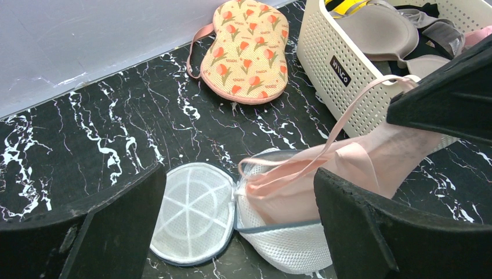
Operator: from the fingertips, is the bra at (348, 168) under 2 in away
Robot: no
